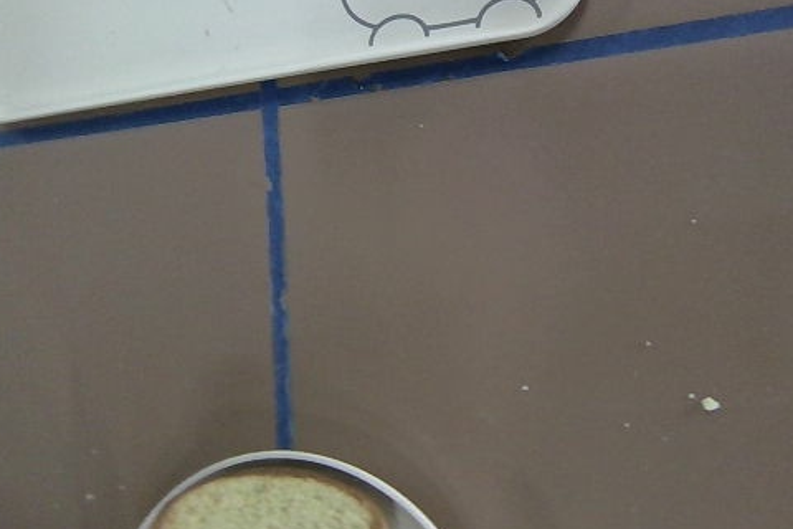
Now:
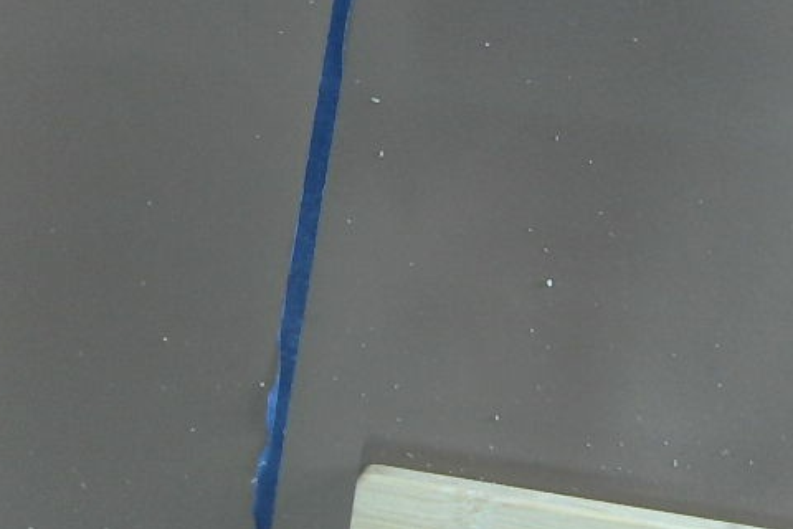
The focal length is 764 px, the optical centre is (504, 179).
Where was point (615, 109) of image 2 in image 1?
out of view
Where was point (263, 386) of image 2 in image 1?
out of view
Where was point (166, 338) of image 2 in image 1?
out of view
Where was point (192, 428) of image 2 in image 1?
out of view
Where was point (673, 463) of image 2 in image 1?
out of view
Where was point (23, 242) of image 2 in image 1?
out of view
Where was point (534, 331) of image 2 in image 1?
out of view
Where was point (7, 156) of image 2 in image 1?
out of view
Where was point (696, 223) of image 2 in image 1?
out of view
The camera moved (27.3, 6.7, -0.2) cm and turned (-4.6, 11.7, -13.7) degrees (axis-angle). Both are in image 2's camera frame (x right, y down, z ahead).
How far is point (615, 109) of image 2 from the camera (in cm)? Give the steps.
Same point in image 1: out of view, so can't triangulate
Estimated depth ≈ 32.8 cm
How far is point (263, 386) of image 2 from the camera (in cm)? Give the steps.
Same point in image 1: out of view, so can't triangulate
Estimated depth ≈ 33.9 cm
